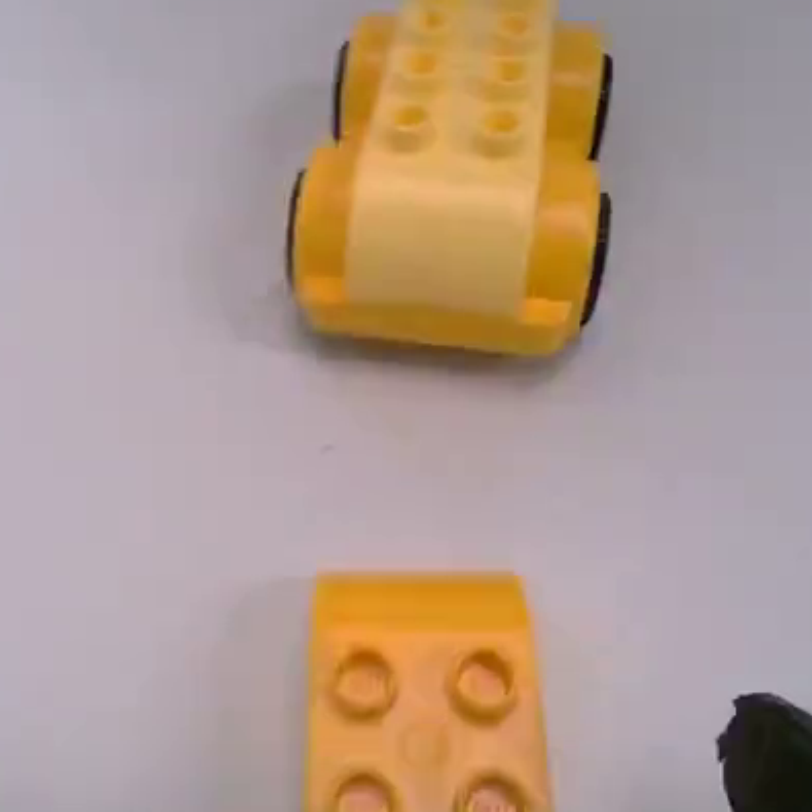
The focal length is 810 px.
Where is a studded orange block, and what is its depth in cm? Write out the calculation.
Position in the image: (424, 741)
Opposite edges: (305, 754), (547, 754)
Span in the image = 547 - 305 = 242 px
Real span ≈ 3.0 cm
Distance = focal length * real span / span in the image = 810 * 3.0 / 242 = 10.0 cm
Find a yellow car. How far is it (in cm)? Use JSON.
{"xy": [451, 206], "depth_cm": 13.8}
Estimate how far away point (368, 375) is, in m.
0.166
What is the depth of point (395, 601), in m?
0.114
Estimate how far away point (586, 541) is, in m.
0.143
